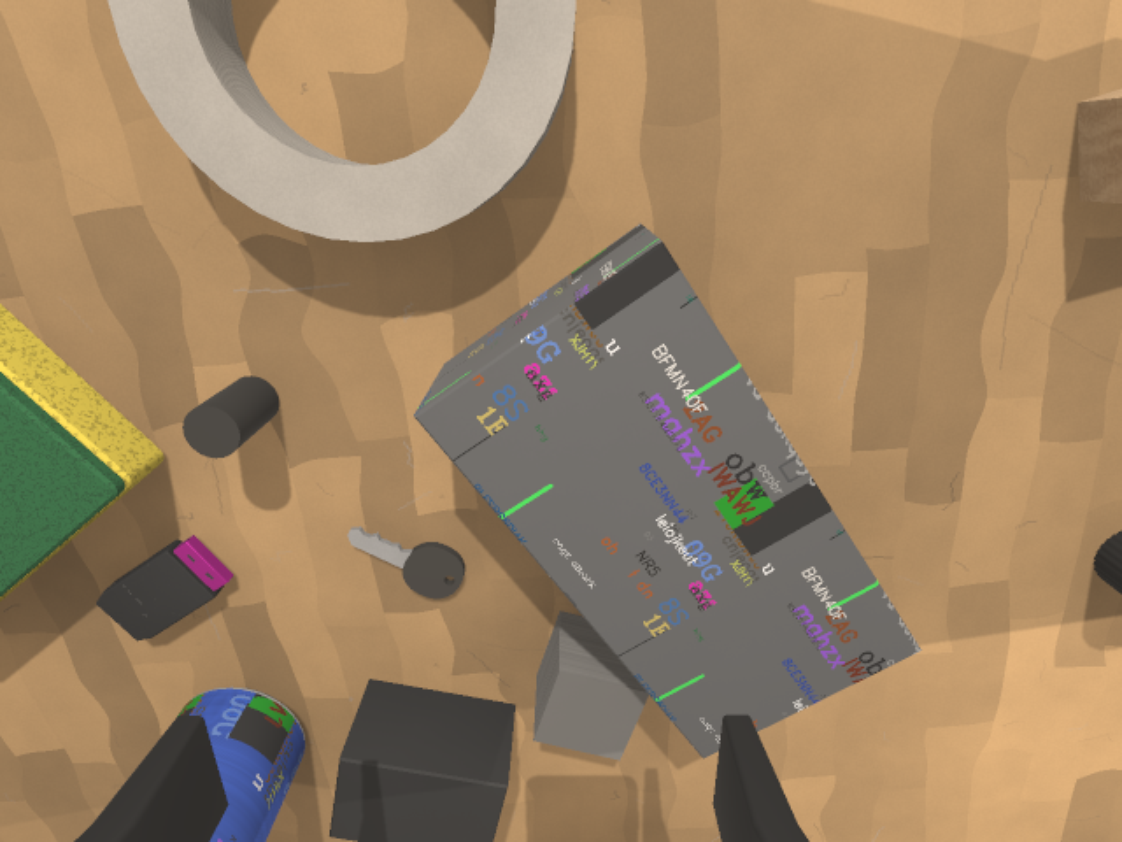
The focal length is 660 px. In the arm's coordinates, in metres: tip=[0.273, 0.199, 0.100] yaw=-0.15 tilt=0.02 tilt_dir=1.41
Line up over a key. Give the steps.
Key: pixel (416, 562)
Where the gripper would land: (513, 473)
Offset right in the picture ≈ -0.037 m
Offset up in the picture ≈ -0.035 m
Picture right, in the arm's axes = (cos(yaw), sin(yaw)) = (cos(-0.15), sin(-0.15)) = (0.989, -0.149)
Picture up, in the arm's axes = (-sin(yaw), cos(yaw)) = (0.149, 0.989)
Move = offset right × picture right + offset up × picture up = -0.037 × (0.989, -0.149) + (-0.035) × (0.149, 0.989) = (-0.042, -0.029) m
Target = tip + move = (0.273, 0.199) + (-0.042, -0.029) = (0.231, 0.170) m
Length of the move = √((-0.042)² + (-0.029)²) = 0.051 m
Lined up before the move (within 0.02 m)? 0.051 ≥ 0.02, so no
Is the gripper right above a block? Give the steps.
Block: pixel (584, 692)
Where the gripper would land: (513, 473)
Offset right in the picture ≈ 0.024 m
Offset up in the picture ≈ -0.068 m
Picture right, in the arm's axes = (cos(yaw), sin(yaw)) = (cos(-0.15), sin(-0.15)) = (0.989, -0.149)
Picture up, in the arm's axes = (-sin(yaw), cos(yaw)) = (0.149, 0.989)
Move = offset right × picture right + offset up × picture up = 0.024 × (0.989, -0.149) + (-0.068) × (0.149, 0.989) = (0.014, -0.071) m
Target = tip + move = (0.273, 0.199) + (0.014, -0.071) = (0.287, 0.128) m
Length of the move = √(0.014² + (-0.071)²) = 0.072 m
Lined up (within 0.02 m)? 0.072 ≥ 0.02, so no
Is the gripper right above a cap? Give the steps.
Cap: pixel (230, 416)
Where the gripper would land: (513, 473)
Offset right in the picture ≈ -0.081 m
Offset up in the picture ≈ 0.034 m
Picture right, in the arm's axes = (cos(yaw), sin(yaw)) = (cos(-0.15), sin(-0.15)) = (0.989, -0.149)
Picture up, in the arm's axes = (-sin(yaw), cos(yaw)) = (0.149, 0.989)
Move = offset right × picture right + offset up × picture up = -0.081 × (0.989, -0.149) + 0.034 × (0.149, 0.989) = (-0.075, 0.046) m
Target = tip + move = (0.273, 0.199) + (-0.075, 0.046) = (0.198, 0.245) m
Length of the move = √((-0.075)² + 0.046²) = 0.088 m
Lined up (within 0.02 m)? 0.088 ≥ 0.02, so no
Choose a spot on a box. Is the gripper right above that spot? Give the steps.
Box: pixel (663, 495)
Where the gripper would land: (513, 473)
Offset right in the picture ≈ 0.046 m
Offset up in the picture ≈ 0.018 m (as if seen from straight overhead; perspective puts the point's pixel below the landing spot)
Picture right, in the arm's axes = (cos(yaw), sin(yaw)) = (cos(-0.15), sin(-0.15)) = (0.989, -0.149)
Picture up, in the arm's axes = (-sin(yaw), cos(yaw)) = (0.149, 0.989)
Move = offset right × picture right + offset up × picture up = 0.046 × (0.989, -0.149) + 0.018 × (0.149, 0.989) = (0.048, 0.011) m
Target = tip + move = (0.273, 0.199) + (0.048, 0.011) = (0.321, 0.210) m
Length of the move = √(0.048² + 0.011²) = 0.049 m
Lined up (within 0.02 m)? 0.049 ≥ 0.02, so no
